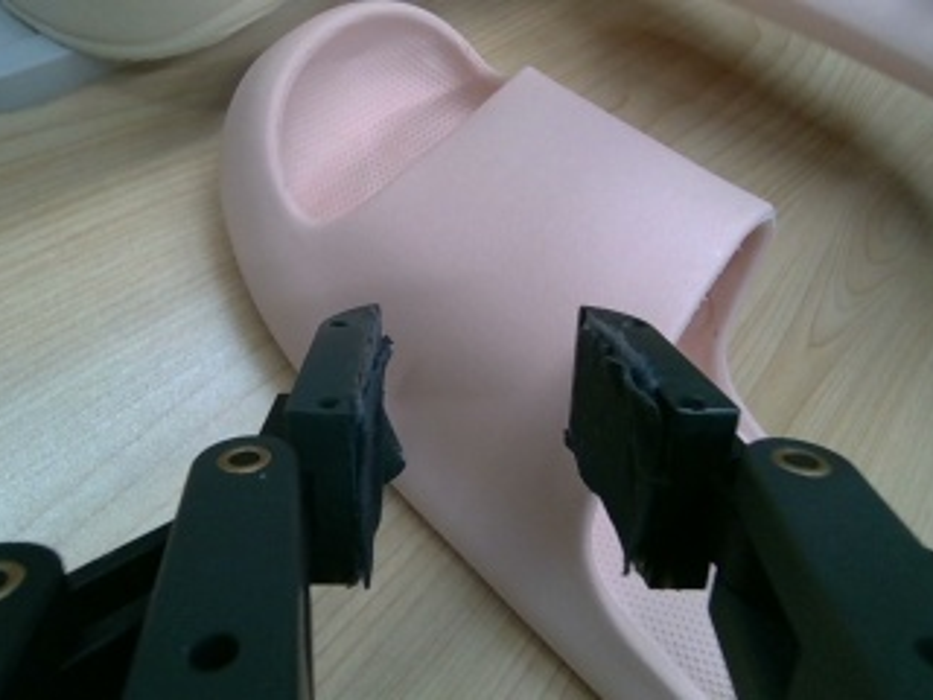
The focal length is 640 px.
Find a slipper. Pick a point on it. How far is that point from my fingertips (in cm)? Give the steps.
Where the fingertips would meet: pixel (473, 361), depth ≈ 11.2 cm
Slipper: pixel (444, 193), depth ≈ 13.5 cm
Ahead = object depth - fingertip depth = 13.5 - 11.2 = 2.3 cm
Right of the fingertips ≈ -0.4 cm
Down from the fingertips ≈ -3.5 cm
Distance = sqrt(ahead^2 + right^2 + down^2) = sqrt(2.3^2 + (-0.4)^2 + (-3.5)^2) = 4.2 cm
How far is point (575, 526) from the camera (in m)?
0.126
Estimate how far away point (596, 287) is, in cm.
11.4
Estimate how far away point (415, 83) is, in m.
0.192
